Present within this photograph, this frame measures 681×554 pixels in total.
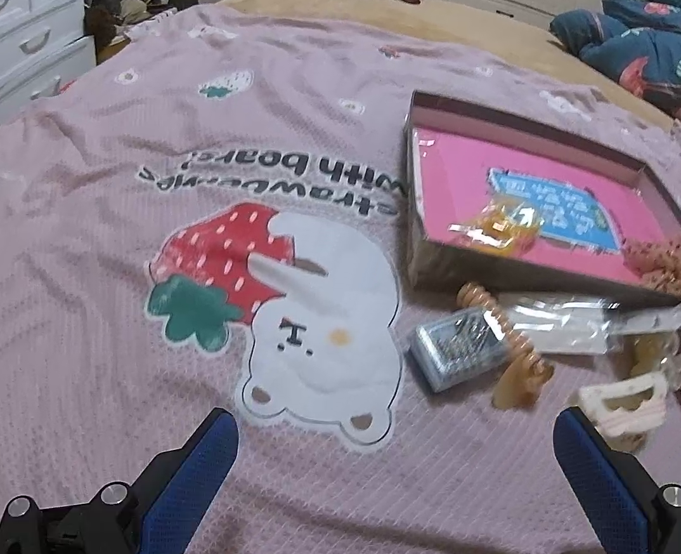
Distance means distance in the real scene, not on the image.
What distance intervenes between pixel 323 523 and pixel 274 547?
23 millimetres

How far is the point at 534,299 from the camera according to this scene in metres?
0.220

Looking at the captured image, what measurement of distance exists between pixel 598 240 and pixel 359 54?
391 mm

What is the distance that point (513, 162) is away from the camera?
359 millimetres

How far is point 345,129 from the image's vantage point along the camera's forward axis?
0.344 meters

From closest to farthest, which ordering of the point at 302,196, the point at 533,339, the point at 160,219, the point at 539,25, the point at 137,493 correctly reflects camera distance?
the point at 137,493 < the point at 533,339 < the point at 160,219 < the point at 302,196 < the point at 539,25

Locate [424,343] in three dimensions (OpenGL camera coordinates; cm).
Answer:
(4.1, -3.2, -18.6)

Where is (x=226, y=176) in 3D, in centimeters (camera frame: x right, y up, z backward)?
(-9.0, 7.9, -29.0)

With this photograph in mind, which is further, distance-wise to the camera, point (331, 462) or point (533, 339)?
point (533, 339)

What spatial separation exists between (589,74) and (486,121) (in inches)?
33.74

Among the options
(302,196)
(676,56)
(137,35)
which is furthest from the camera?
(137,35)

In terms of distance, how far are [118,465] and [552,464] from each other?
0.212 m

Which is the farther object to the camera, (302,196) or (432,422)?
(302,196)

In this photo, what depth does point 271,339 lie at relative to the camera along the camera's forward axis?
0.195 meters

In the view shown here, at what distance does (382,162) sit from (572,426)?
10.56 inches

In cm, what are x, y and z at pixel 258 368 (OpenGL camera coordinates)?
(-4.0, -4.3, -18.3)

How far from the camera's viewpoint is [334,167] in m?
0.300

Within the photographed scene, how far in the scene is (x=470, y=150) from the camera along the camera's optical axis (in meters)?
0.362

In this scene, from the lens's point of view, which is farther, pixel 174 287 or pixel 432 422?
pixel 174 287

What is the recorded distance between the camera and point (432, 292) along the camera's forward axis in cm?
23.5

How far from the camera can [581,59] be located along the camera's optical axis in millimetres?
1015

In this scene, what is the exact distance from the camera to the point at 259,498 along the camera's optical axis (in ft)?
0.467

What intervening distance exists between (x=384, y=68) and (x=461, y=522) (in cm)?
50.0
